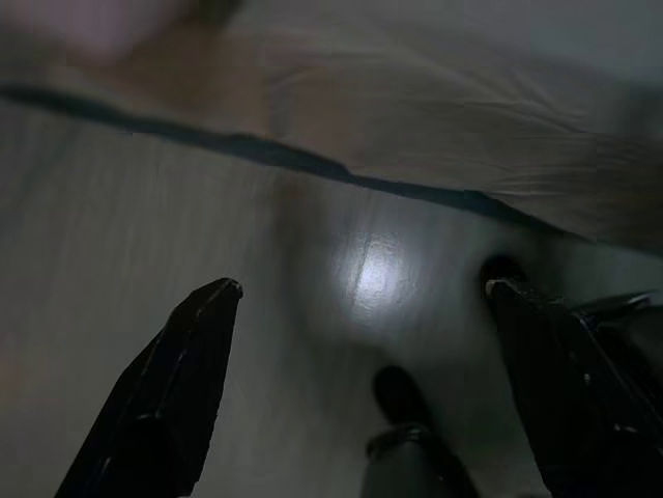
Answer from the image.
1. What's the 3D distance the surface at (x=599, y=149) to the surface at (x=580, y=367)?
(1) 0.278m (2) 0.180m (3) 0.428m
1
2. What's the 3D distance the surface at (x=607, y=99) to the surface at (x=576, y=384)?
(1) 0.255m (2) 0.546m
1
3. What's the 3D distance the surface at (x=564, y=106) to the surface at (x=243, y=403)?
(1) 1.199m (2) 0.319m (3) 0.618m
3
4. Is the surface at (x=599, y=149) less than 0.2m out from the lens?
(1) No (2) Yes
1
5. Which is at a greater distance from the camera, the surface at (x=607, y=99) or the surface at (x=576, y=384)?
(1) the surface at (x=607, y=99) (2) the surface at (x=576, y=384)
1
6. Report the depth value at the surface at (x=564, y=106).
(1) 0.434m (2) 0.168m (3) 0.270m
3
